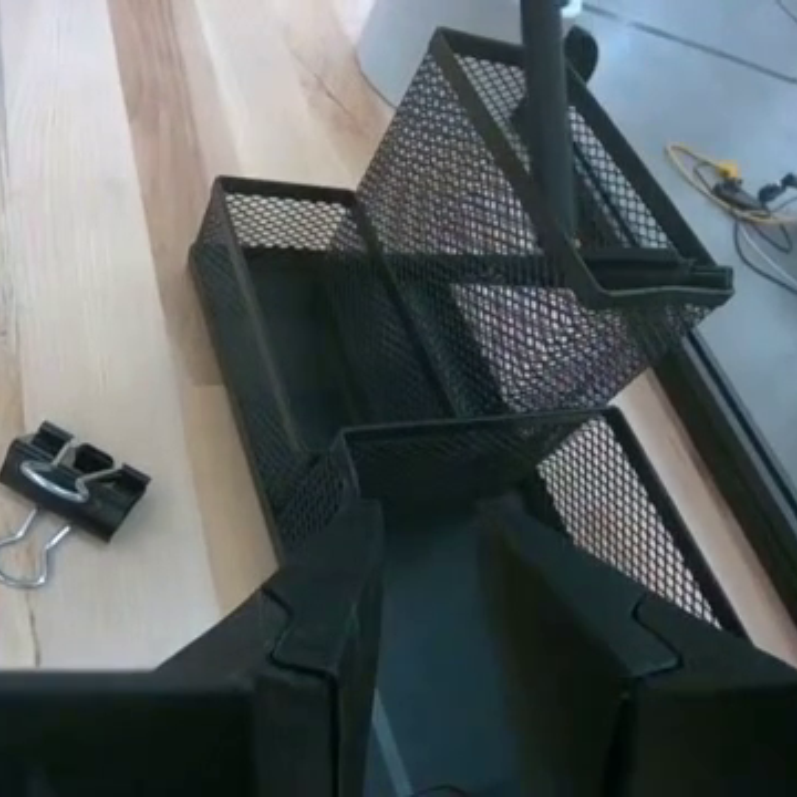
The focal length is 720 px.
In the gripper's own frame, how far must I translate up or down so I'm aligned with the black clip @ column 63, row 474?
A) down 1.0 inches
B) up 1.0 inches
A
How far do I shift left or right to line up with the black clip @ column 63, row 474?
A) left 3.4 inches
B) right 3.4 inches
A
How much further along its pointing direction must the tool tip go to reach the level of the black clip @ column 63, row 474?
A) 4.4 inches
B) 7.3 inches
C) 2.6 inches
C
